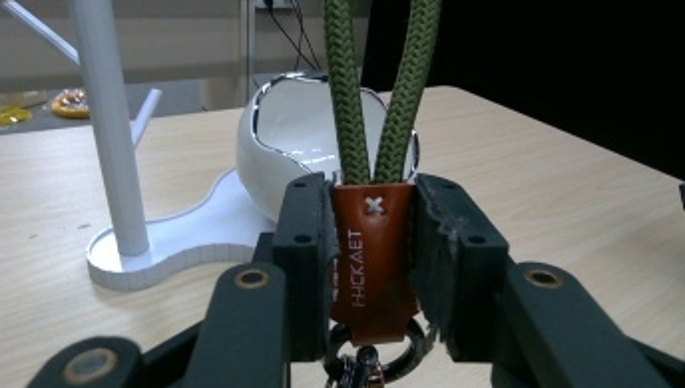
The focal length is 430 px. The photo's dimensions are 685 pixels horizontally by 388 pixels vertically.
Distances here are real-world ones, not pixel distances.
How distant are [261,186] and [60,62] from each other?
54.46 inches

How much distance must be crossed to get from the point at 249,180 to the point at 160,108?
6.260 feet

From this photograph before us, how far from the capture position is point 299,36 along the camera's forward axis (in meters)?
1.625

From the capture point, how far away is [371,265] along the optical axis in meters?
0.097

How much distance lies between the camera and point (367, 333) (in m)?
0.098

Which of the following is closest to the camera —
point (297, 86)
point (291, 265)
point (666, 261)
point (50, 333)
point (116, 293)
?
point (291, 265)

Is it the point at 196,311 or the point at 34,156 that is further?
the point at 34,156

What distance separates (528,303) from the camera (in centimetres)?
6.5

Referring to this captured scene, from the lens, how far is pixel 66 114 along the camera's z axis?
1851 millimetres

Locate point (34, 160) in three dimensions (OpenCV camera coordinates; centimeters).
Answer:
(-29.1, -3.2, 40.1)

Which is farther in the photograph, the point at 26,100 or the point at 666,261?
the point at 26,100

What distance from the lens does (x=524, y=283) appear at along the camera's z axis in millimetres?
69

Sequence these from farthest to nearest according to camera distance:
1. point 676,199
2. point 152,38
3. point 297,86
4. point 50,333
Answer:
point 152,38 > point 676,199 > point 297,86 > point 50,333

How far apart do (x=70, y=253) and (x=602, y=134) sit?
43.43 inches

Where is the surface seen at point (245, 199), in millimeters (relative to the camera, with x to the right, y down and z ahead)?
(-80, 5, 357)

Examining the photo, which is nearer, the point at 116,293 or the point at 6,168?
the point at 116,293

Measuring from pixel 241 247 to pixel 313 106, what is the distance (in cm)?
12.3

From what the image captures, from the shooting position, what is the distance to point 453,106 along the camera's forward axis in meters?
0.664

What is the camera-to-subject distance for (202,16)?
144.6 cm

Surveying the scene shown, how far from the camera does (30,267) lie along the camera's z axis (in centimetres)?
28.5

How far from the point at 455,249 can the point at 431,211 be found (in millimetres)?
13

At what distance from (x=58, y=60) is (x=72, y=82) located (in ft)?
0.253

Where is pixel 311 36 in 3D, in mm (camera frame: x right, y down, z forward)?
(-119, -609, 1649)
